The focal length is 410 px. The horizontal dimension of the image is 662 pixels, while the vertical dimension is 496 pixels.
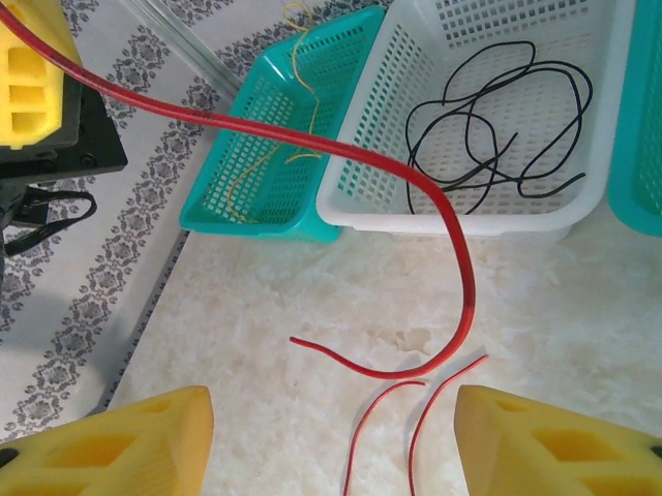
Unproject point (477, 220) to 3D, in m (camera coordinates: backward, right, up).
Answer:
(-0.317, 0.114, 0.025)

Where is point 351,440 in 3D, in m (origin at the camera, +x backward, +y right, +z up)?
(-0.412, 0.020, -0.192)

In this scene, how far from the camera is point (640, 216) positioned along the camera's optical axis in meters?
0.252

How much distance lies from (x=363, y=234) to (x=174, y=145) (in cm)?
51.1

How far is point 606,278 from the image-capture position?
1.125 feet

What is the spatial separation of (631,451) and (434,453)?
1.104 feet

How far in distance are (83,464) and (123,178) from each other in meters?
0.789

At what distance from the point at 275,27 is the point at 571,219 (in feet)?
2.106

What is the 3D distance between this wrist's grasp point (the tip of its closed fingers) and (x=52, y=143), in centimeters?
14.2

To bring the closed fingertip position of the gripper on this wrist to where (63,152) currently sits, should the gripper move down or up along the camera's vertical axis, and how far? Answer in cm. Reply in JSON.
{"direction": "up", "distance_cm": 7.8}

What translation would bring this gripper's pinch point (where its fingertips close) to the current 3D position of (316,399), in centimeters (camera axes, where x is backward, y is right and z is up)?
(-36.4, -1.8, -13.0)

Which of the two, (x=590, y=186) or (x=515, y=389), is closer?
(x=590, y=186)

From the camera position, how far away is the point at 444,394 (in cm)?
37.9

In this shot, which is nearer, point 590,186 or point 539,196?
point 590,186

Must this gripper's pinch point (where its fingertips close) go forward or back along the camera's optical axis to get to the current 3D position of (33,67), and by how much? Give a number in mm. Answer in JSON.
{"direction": "forward", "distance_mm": 32}

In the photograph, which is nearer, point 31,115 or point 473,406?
point 473,406

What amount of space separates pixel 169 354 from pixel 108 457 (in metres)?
0.634

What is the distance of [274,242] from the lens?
621 mm

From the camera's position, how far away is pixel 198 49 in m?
0.821

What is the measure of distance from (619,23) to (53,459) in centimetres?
43.1

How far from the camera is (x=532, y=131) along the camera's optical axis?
436mm

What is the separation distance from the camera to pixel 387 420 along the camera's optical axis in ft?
1.311

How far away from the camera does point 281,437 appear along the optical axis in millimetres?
461

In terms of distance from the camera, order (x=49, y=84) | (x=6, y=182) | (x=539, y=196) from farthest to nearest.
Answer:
(x=539, y=196), (x=6, y=182), (x=49, y=84)

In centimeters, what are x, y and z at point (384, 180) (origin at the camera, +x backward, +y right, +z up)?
(-49.4, 6.4, 8.7)

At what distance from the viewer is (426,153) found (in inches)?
20.12

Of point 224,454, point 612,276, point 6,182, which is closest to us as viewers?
point 6,182
